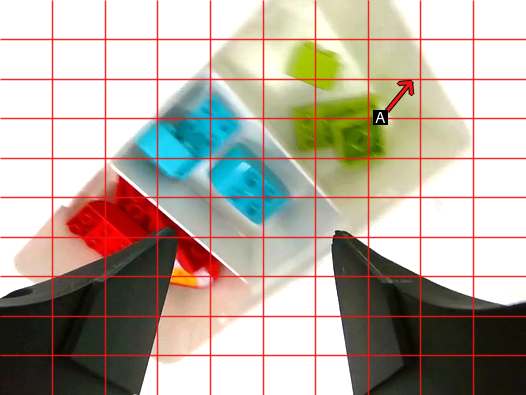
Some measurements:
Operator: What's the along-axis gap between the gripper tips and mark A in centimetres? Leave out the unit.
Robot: 10.2
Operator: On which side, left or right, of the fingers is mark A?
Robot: right
